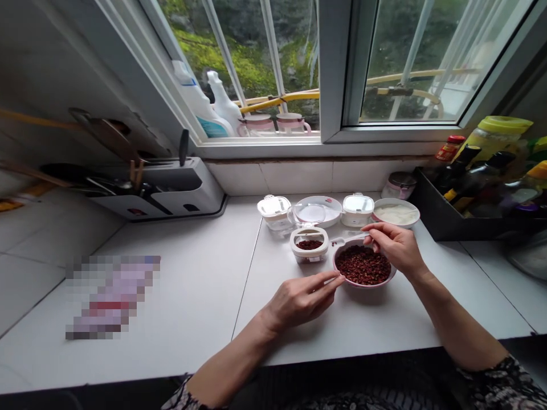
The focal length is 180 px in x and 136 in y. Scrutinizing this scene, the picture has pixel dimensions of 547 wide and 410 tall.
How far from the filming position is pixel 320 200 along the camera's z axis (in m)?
0.481

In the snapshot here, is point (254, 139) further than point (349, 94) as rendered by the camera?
Yes

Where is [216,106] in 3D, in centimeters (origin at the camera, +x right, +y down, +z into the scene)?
(-14.8, -36.7, 57.5)

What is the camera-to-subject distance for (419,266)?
0.685 feet

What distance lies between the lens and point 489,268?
0.268 m

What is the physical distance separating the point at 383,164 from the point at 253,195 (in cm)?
43.8

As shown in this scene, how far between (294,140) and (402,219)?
1.308 ft

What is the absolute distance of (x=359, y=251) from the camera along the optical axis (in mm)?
352

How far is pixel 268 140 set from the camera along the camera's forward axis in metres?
0.515

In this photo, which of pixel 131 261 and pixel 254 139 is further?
pixel 254 139

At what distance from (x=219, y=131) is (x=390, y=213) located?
55.7 cm

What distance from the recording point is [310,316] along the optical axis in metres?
0.257

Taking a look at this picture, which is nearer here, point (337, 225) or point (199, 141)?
point (337, 225)

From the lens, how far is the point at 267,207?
1.472 ft

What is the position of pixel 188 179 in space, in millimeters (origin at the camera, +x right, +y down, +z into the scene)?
(-184, -79, 490)

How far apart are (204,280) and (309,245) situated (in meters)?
0.265

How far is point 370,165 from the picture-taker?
0.502 metres

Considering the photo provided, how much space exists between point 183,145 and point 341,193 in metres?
0.432

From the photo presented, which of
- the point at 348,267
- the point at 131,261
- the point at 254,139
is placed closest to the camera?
the point at 348,267

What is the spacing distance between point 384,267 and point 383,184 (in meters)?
0.359

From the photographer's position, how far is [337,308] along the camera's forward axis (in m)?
0.301

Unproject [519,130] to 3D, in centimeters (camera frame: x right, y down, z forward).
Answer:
(48.8, -20.5, 23.6)

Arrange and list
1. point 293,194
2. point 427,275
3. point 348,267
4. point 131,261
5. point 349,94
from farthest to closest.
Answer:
point 293,194
point 131,261
point 349,94
point 348,267
point 427,275
